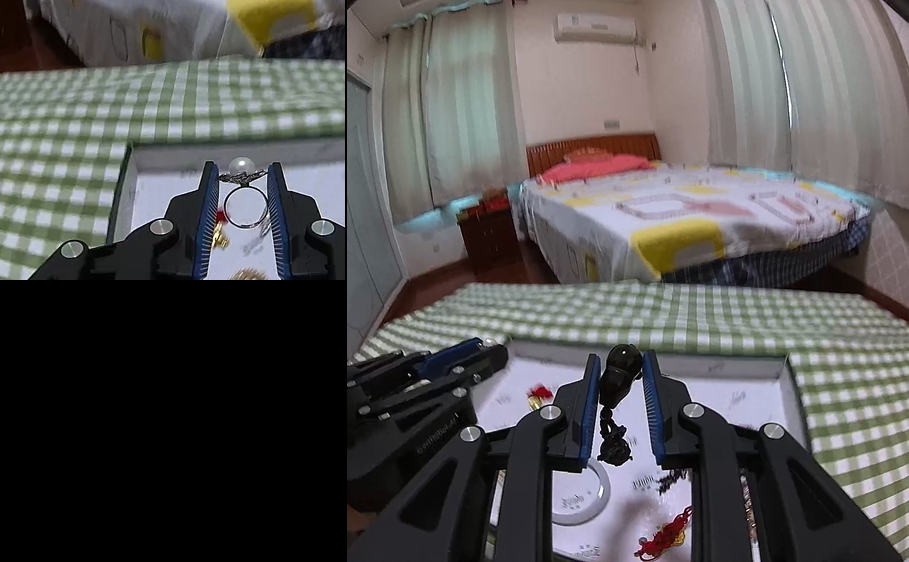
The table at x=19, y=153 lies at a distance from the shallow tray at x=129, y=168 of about 6 in.
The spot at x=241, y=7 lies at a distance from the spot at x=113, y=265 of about 17 in.
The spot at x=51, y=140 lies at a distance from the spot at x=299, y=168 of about 10 in.
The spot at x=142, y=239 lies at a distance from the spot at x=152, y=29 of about 23 in.
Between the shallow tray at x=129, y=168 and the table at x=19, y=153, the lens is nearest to the shallow tray.
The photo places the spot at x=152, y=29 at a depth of 23 in.
